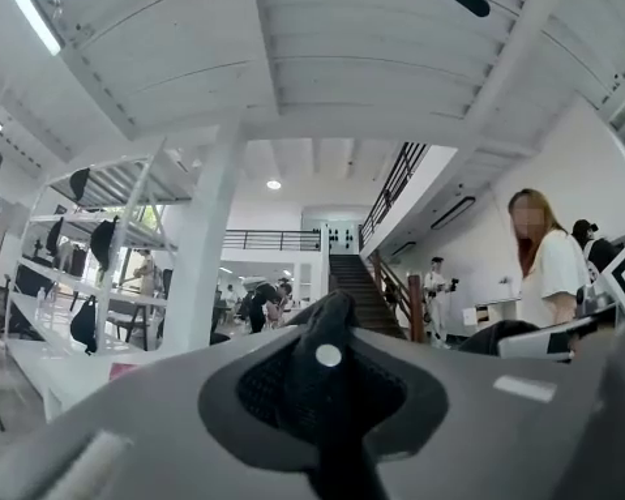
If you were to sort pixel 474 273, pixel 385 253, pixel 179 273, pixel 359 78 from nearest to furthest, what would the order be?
pixel 179 273, pixel 359 78, pixel 474 273, pixel 385 253

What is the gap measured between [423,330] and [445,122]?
3.059 metres

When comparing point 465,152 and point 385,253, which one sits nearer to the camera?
point 465,152

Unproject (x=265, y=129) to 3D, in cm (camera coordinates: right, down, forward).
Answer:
(-46.6, -115.8, 168.5)

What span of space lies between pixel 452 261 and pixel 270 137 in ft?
14.278

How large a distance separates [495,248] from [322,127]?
332.4 cm

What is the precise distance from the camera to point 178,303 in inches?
44.32

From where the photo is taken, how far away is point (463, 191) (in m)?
2.885

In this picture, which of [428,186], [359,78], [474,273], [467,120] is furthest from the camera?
[474,273]

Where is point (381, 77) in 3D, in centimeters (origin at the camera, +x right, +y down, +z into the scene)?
(61.4, -152.8, 131.9)

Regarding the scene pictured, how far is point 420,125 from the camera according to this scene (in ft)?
5.212

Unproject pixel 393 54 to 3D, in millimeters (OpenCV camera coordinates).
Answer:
(659, -1591, 1089)

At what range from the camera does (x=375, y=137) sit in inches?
68.29

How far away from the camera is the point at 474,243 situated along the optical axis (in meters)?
3.127

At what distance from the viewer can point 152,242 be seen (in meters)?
1.274

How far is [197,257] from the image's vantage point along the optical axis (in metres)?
1.210

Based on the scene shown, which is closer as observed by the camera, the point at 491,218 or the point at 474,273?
the point at 491,218

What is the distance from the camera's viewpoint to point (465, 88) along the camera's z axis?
1225mm

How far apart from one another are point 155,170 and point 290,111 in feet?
4.252

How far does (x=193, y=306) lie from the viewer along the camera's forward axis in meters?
1.132

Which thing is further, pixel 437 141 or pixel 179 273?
pixel 437 141

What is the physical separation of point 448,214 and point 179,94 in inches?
167.09

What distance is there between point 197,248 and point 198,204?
34.8 cm
